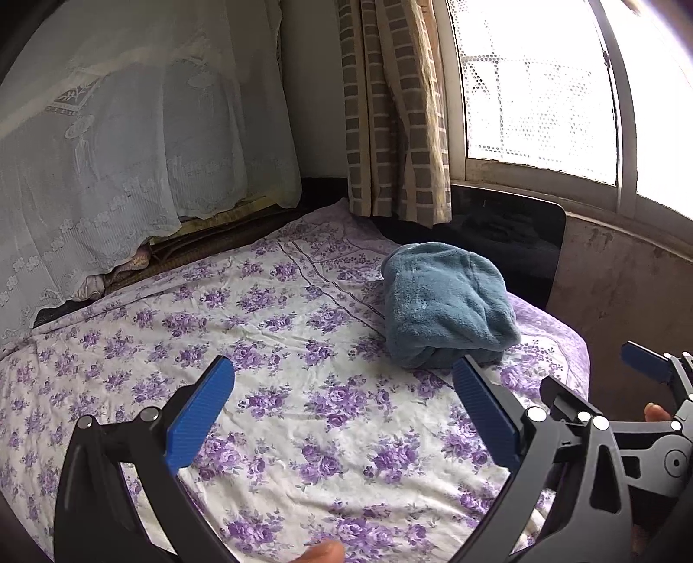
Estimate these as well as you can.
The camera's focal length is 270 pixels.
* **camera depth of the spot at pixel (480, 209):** 60 centimetres
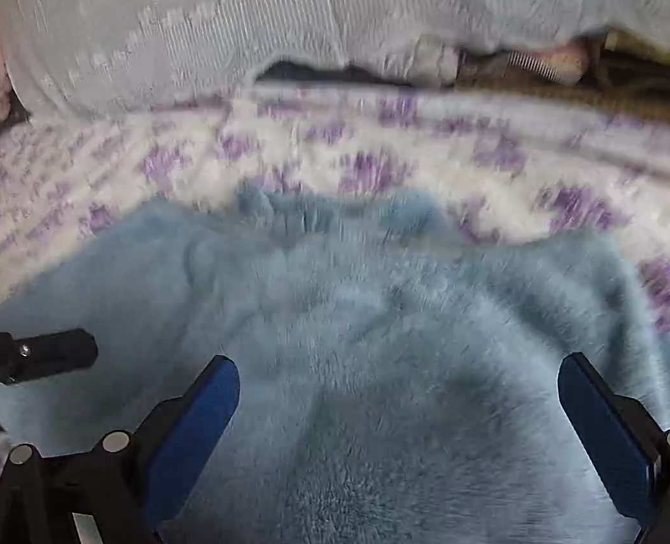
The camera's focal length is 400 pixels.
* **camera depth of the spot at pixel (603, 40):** 33 centimetres
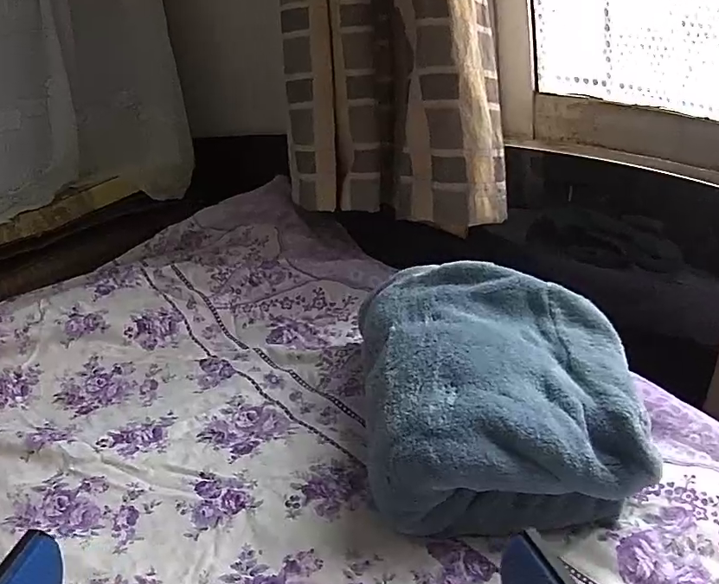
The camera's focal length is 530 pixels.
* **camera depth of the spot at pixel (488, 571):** 26 centimetres
